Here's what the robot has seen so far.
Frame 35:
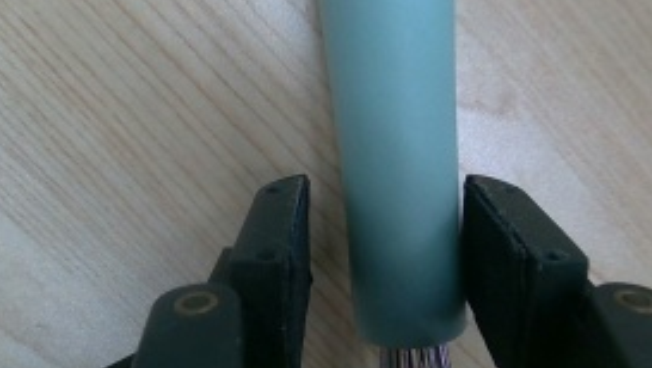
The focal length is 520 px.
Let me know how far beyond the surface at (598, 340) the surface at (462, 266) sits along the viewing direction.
2.6 cm
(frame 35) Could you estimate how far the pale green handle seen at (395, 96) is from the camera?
7.9 cm
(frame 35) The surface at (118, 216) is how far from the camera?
11.1 cm
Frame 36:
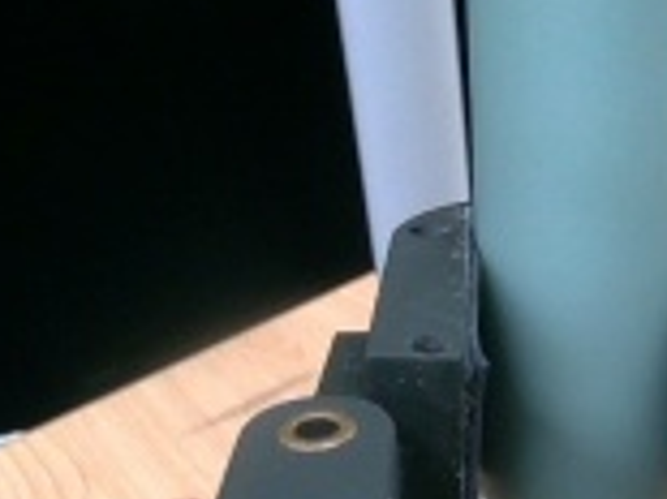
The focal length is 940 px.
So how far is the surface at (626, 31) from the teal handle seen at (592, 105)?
0.7 cm
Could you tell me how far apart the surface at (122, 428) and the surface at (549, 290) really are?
53.3 cm
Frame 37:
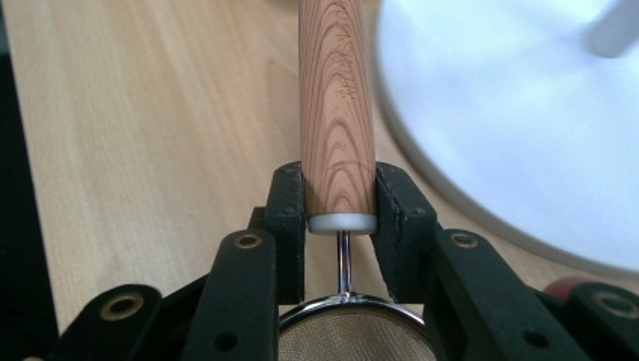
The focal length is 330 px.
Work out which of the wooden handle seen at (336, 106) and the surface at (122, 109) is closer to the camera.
The wooden handle seen at (336, 106)
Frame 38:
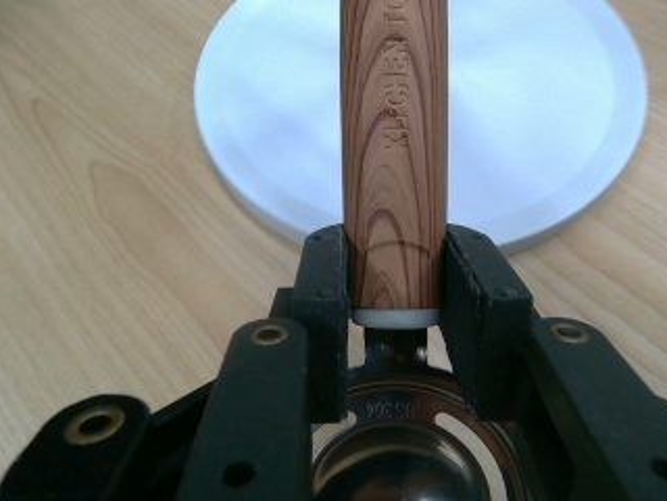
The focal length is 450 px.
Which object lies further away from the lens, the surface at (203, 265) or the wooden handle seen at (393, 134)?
The surface at (203, 265)
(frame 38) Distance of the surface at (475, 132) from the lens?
18.7 cm
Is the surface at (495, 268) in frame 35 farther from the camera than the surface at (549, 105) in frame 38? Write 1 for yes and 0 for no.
0
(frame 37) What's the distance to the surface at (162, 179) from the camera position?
15.0 cm
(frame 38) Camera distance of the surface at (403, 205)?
9.6 cm
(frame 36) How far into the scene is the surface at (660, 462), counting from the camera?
8.8 cm
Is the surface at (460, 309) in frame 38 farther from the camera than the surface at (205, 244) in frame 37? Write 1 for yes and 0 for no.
0
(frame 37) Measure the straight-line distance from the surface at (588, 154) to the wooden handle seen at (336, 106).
10.8 cm
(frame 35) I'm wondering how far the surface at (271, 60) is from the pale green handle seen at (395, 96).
3.8 cm
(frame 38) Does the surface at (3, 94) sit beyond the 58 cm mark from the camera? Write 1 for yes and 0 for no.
0
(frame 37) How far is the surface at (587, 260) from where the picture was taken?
11.7 cm
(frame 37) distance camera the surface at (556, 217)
12.3 cm
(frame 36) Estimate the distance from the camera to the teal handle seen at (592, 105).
7.9 cm
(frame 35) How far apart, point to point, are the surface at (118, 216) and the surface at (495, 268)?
7.7 cm
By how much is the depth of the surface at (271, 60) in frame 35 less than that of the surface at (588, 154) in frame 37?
2.3 cm
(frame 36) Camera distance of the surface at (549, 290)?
8.4 cm
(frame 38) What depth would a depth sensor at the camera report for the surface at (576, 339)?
6.8 cm
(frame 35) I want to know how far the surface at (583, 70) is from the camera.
11.1 cm
